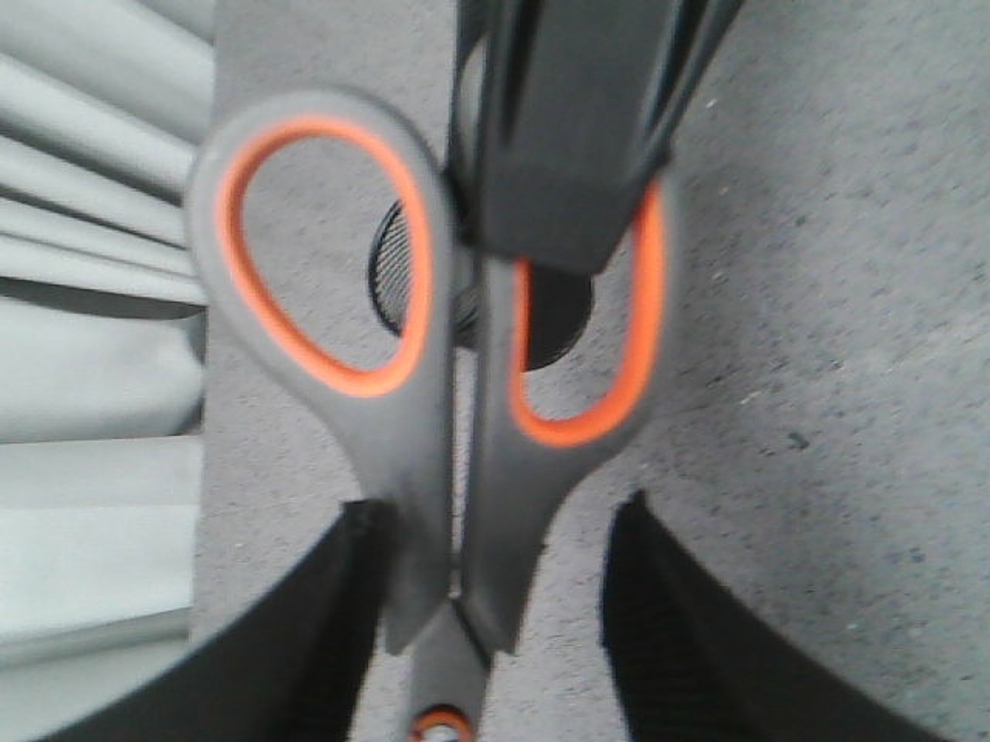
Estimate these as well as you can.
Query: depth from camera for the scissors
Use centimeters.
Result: 12.6
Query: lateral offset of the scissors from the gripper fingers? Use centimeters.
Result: left 0.6
